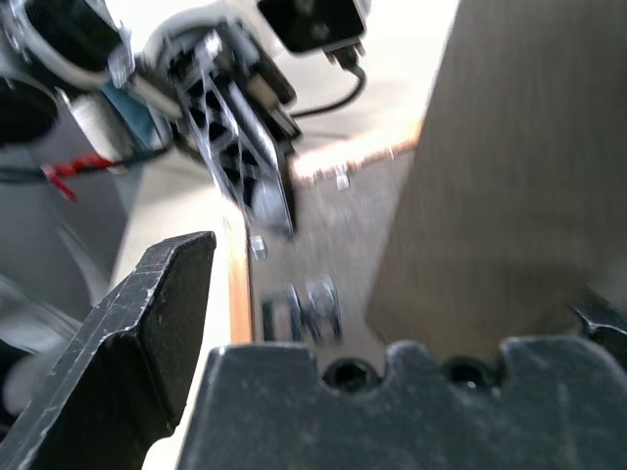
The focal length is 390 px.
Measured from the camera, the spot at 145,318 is 6.1 centimetres away.
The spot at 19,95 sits 23.9 centimetres from the camera.
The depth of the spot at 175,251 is 7.8 centimetres.
